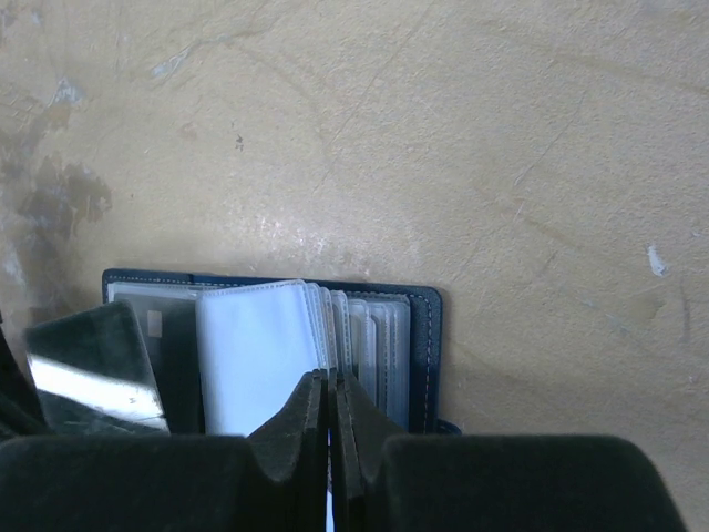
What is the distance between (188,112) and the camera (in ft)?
0.65

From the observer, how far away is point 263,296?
0.549ft

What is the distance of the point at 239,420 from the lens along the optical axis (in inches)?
6.87

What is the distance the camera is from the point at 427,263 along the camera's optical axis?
158 mm

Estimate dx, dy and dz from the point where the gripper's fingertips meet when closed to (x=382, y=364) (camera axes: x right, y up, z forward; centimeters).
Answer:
(1.7, 0.5, 1.4)

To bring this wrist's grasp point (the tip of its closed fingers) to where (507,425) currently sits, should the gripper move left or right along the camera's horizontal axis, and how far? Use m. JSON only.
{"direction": "right", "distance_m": 0.055}

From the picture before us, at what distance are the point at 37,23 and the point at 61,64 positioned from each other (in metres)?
0.03

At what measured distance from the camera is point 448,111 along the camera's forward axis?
0.501ft

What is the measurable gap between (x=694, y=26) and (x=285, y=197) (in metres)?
0.13

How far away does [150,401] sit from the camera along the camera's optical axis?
172 millimetres

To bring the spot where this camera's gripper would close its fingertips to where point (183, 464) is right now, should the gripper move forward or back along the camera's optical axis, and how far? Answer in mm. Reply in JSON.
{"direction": "back", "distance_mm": 113}

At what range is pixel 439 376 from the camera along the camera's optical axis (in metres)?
0.16

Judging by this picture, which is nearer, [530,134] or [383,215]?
[530,134]

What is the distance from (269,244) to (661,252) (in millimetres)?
126

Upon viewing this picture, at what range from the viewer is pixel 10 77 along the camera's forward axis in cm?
25.3

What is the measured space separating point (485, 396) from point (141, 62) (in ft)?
0.65

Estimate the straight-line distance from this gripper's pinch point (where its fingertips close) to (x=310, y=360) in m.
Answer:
0.02

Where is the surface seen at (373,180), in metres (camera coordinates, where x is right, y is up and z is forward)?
(0.006, 0.029, 0.164)

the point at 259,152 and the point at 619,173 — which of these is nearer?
the point at 619,173

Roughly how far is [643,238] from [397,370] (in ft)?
0.27

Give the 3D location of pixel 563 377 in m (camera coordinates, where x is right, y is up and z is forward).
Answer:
(0.061, -0.032, 0.141)

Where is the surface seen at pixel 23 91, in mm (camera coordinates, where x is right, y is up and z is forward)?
(-176, 93, 248)

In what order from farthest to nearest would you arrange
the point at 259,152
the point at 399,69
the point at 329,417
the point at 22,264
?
1. the point at 22,264
2. the point at 259,152
3. the point at 399,69
4. the point at 329,417

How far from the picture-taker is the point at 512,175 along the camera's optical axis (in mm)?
145

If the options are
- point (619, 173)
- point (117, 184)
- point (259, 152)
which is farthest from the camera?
point (117, 184)

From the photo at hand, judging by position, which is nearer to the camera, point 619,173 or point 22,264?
point 619,173

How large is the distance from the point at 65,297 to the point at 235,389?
12.5 cm
